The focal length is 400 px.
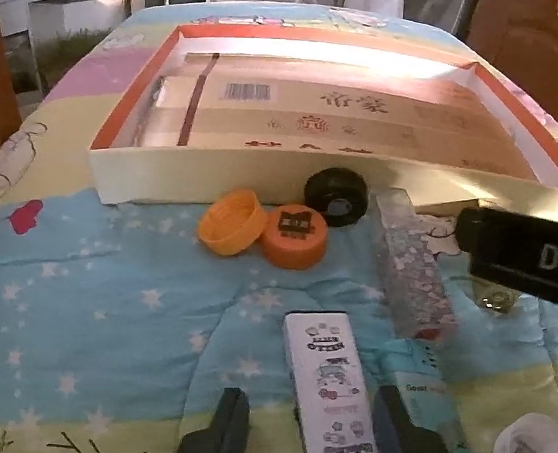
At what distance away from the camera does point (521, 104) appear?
28.2 cm

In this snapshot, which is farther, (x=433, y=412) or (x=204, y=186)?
(x=204, y=186)

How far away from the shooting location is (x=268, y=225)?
0.172 m

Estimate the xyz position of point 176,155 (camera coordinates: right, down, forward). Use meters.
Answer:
(-0.046, -0.033, 0.174)

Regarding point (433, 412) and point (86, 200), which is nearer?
point (433, 412)

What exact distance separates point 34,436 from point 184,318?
7.4cm

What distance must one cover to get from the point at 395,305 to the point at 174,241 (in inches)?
3.94

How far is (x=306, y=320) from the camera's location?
14.0cm

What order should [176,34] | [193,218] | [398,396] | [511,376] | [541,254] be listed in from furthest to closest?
[176,34]
[193,218]
[511,376]
[398,396]
[541,254]

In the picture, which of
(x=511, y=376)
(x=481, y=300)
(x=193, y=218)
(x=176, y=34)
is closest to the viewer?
(x=511, y=376)

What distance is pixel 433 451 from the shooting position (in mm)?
77

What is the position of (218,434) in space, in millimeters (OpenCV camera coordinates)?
(-16, 51, 88)

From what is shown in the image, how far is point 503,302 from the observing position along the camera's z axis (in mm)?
159

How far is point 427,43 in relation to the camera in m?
0.503

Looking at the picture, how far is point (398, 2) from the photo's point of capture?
50.40 inches

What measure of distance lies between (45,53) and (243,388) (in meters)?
2.023

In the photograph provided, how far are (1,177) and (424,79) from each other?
36.7 centimetres

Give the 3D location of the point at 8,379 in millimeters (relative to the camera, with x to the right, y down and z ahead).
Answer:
(-106, 53, 117)

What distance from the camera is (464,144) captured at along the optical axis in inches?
10.37

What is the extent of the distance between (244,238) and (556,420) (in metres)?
0.156

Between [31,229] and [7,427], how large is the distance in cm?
10.4

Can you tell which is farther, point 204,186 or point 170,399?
point 204,186

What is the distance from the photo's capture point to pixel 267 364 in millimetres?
135
